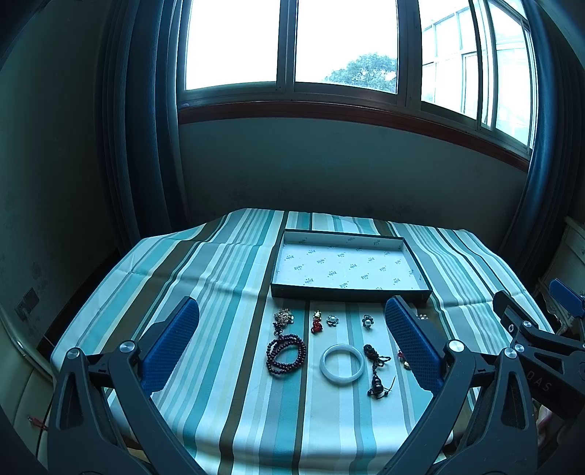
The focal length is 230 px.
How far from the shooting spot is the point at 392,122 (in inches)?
30.99

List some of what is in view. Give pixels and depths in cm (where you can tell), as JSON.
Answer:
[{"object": "shallow dark tray", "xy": [349, 294], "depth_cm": 40.4}, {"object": "white bangle", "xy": [342, 363]}, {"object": "flower ring", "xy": [367, 321]}, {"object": "dark red bead bracelet", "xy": [286, 355]}, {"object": "black cord pendant", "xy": [376, 370]}, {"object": "wide window", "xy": [292, 48]}]

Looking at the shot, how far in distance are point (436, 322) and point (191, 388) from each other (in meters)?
0.448

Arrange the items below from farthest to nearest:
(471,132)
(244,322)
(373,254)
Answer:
(471,132), (373,254), (244,322)

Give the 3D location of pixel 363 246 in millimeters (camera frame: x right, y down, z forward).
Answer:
(189, 26, 583)

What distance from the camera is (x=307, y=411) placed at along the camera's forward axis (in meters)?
0.234

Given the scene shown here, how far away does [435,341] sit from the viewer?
0.069 meters

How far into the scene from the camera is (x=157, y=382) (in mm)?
62

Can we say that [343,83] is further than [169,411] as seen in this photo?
Yes

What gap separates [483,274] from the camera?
0.475 meters

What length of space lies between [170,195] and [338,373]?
3.116 feet

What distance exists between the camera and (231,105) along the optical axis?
2.626 feet

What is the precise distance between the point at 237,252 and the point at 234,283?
11.1cm

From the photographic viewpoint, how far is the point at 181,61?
0.747 metres

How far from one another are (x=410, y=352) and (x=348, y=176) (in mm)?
932

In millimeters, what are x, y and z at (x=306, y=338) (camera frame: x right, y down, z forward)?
(23, 168, 345)

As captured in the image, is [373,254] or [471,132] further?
[471,132]

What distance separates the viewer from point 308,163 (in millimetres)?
920
